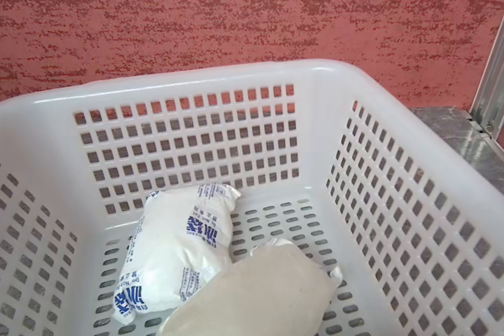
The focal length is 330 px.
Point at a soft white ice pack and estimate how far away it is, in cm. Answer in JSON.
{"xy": [178, 251], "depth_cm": 21.7}
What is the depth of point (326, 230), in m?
0.273
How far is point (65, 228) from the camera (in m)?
0.237
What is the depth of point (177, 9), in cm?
38.1
